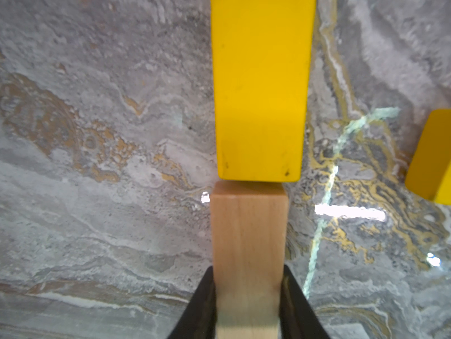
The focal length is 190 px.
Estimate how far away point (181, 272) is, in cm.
10.2
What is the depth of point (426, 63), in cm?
6.7
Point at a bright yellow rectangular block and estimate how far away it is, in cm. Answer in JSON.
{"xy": [260, 31], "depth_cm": 5.5}
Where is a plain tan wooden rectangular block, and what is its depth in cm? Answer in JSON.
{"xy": [249, 206], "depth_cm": 7.1}
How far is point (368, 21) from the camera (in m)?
0.064
